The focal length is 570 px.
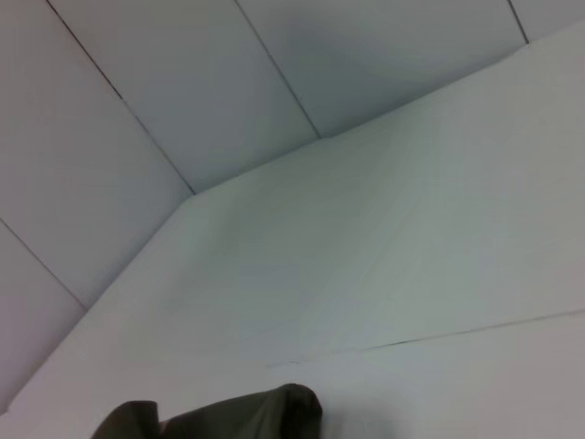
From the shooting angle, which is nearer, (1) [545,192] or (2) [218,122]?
(1) [545,192]

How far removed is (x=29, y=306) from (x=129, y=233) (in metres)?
0.26

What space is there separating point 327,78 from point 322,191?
256mm

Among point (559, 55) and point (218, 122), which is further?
point (218, 122)

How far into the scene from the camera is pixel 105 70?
1.22 metres

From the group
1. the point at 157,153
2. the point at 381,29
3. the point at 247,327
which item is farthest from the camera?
the point at 157,153

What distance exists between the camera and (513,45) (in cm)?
87.5

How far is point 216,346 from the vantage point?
0.66m

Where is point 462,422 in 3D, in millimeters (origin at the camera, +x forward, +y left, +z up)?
(375, -111, -132)

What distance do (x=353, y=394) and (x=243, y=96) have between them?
77.6 cm

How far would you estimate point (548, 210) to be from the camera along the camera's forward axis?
51.0cm

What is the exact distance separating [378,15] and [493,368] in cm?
67.9

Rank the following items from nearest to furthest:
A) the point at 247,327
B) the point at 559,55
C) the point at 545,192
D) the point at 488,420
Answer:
the point at 488,420 → the point at 545,192 → the point at 247,327 → the point at 559,55

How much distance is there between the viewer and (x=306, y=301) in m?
0.62

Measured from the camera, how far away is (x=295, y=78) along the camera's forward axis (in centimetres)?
104.9

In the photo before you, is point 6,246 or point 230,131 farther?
point 230,131

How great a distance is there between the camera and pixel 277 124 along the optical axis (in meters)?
1.12

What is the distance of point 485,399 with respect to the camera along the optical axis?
14.93 inches

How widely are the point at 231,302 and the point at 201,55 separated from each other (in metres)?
0.57

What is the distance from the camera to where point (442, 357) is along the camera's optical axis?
1.420 ft

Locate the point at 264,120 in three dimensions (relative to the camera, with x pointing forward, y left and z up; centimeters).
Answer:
(113.4, 5.6, 19.4)

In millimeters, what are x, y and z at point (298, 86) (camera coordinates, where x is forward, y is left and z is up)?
(1056, -11, 243)

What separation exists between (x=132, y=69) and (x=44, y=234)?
0.38 m
